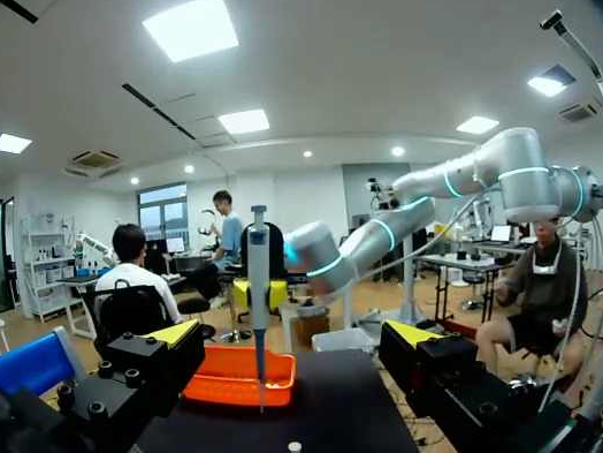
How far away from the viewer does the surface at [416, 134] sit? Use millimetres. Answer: About 3808 millimetres.
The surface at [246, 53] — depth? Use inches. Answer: About 65.6 inches.
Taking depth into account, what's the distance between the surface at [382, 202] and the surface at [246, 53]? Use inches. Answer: About 73.0 inches.
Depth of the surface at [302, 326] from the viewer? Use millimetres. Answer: About 2243 millimetres.
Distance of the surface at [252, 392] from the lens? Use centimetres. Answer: About 42.9 centimetres.
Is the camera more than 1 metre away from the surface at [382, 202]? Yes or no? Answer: Yes.
